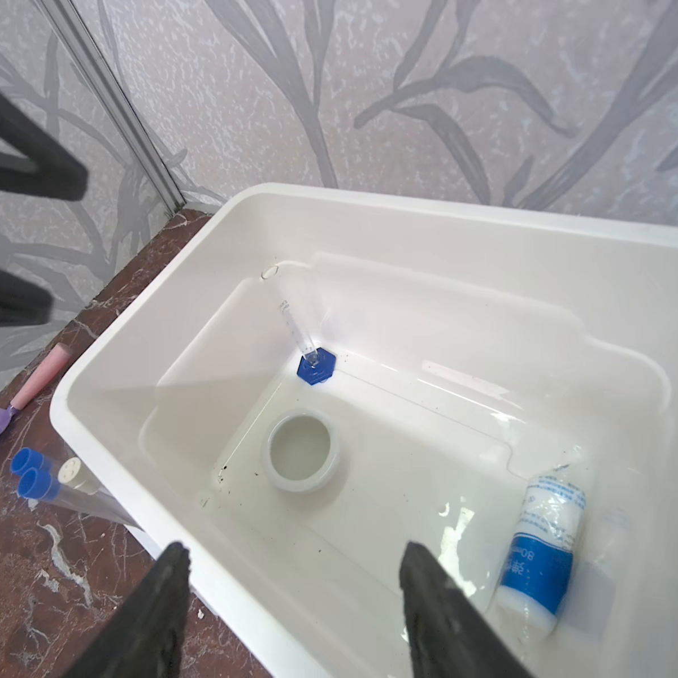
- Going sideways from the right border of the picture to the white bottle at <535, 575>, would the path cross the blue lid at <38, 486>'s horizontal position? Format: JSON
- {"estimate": "no"}
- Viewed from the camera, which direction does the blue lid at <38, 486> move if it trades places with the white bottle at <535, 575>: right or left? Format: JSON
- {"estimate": "right"}
